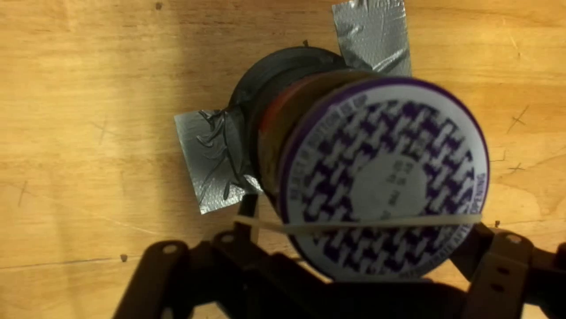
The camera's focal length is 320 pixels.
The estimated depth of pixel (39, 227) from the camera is 22.0 centimeters.
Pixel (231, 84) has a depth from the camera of 21.5 centimeters.
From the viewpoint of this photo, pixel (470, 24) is 22.7 centimeters away.
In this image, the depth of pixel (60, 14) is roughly 19.2 centimeters.
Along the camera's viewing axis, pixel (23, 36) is 19.2 centimeters out.
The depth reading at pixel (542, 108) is 25.2 centimeters.
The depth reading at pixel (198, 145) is 22.1 centimeters.
